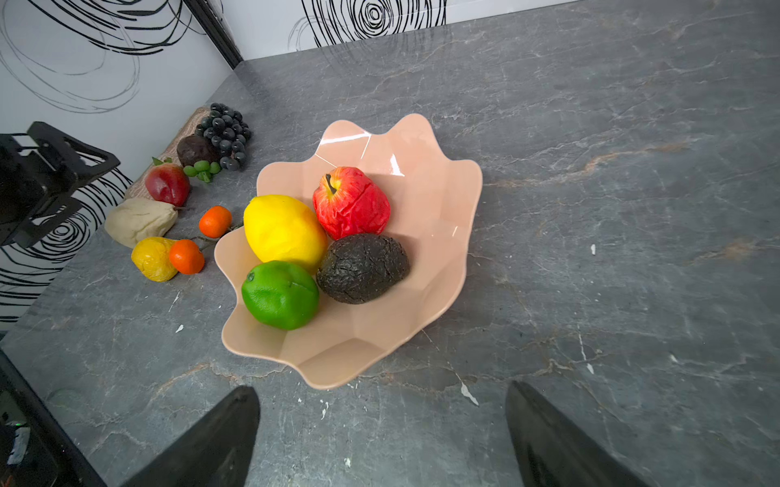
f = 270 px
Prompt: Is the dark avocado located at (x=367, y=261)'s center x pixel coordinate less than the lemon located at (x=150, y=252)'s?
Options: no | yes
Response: no

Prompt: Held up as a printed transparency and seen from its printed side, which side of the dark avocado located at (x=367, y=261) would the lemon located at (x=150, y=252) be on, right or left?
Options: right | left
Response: left

